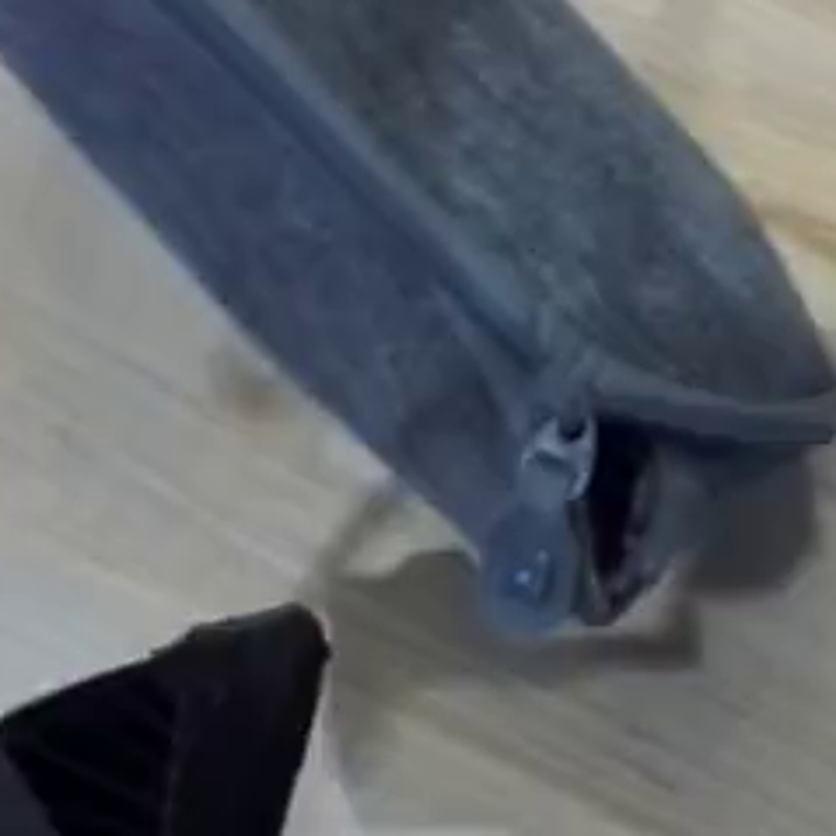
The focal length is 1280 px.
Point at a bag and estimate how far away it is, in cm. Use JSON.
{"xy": [390, 148], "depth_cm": 20.9}
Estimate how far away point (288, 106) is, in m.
0.21
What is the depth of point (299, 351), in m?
0.26
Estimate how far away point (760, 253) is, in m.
0.24
